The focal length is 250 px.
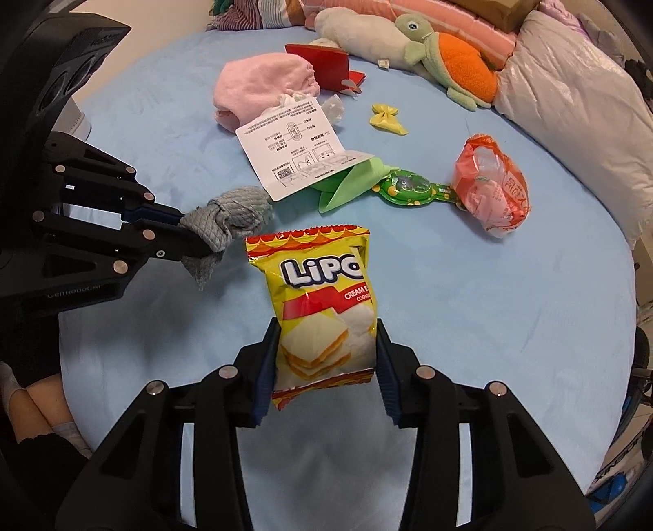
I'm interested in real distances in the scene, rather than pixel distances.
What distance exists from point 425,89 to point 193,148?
383mm

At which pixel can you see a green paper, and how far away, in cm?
(350,184), 20.4 cm

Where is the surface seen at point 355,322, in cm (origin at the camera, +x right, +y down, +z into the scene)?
(1.2, 2.4, 9.9)

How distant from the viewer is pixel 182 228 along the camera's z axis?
123 millimetres

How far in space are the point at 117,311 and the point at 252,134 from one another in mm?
209

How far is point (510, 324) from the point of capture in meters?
0.173

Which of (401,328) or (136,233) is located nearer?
(136,233)

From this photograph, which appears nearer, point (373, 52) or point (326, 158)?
point (326, 158)

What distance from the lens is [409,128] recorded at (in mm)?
277

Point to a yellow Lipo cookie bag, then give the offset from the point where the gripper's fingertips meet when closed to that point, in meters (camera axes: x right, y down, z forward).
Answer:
[322,302], offset (-0.003, -0.021, -0.031)

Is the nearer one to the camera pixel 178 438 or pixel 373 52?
pixel 178 438

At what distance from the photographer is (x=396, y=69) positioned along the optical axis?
1.224 feet

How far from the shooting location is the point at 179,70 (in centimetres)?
39.3

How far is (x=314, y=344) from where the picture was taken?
0.094 m

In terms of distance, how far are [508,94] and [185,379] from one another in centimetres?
60.6

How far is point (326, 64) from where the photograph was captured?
0.254 m

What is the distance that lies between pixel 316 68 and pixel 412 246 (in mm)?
271

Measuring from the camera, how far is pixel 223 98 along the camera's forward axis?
0.691 feet

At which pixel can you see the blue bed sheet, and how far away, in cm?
(489, 306), 18.1 cm

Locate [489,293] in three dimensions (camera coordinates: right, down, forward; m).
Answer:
(0.144, 0.027, 0.186)
